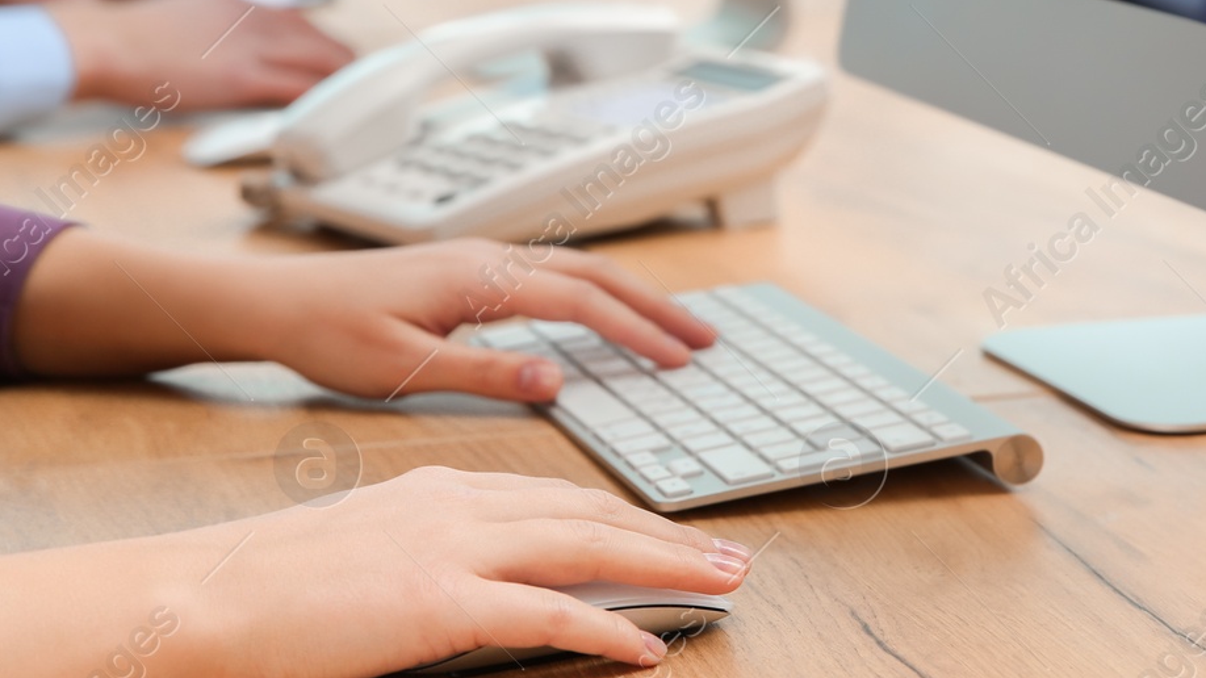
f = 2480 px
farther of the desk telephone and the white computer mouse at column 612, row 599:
the desk telephone
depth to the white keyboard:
30.2 in
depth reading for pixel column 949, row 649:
25.9 in
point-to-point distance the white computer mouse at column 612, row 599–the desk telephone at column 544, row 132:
13.7 in
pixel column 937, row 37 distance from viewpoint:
36.0 in
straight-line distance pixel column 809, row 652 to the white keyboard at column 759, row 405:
4.9 in
